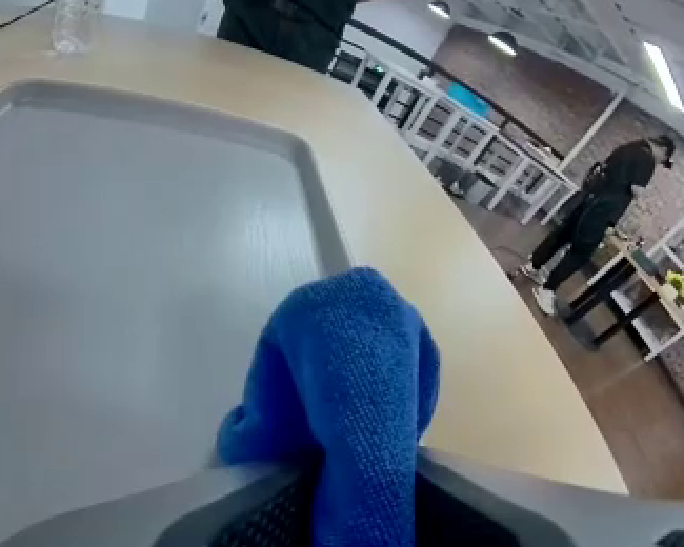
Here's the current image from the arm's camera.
Prompt: depth from camera for the blue cloth @ column 352, row 394
Report lengths in centimeters.
Response: 8.8

Prompt: depth from camera for point column 461, row 125
Report lengths in centimeters.
Response: 350.7

Prompt: depth from camera for point column 196, row 163
Report lengths in centimeters.
Response: 21.2

